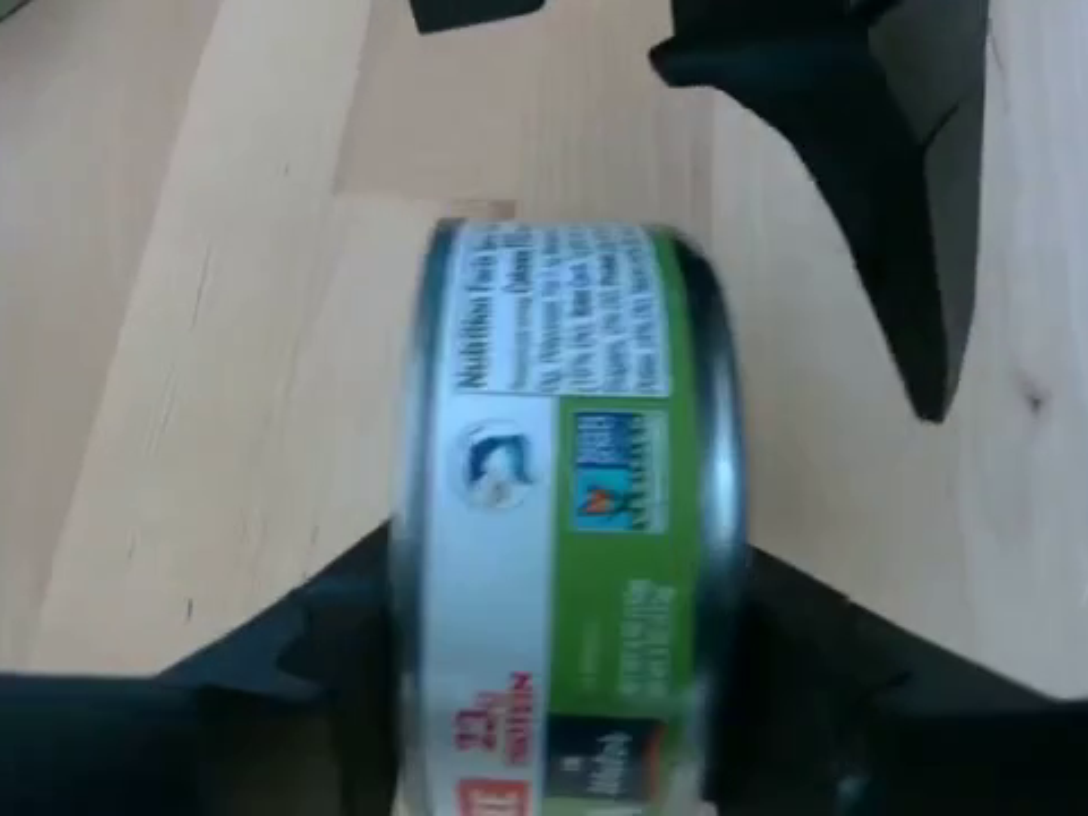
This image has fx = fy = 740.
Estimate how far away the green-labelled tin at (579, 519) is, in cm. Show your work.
Actual size: about 3.6 cm
Endpoints: (397, 519), (742, 519)
Size in the image = 742 - 397 = 345 px
Distance = focal length * actual size / size in the image = 740 * 3.6 / 345 = 7.7 cm
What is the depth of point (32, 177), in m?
0.198
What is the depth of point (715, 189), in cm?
17.5
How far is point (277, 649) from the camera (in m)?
0.064
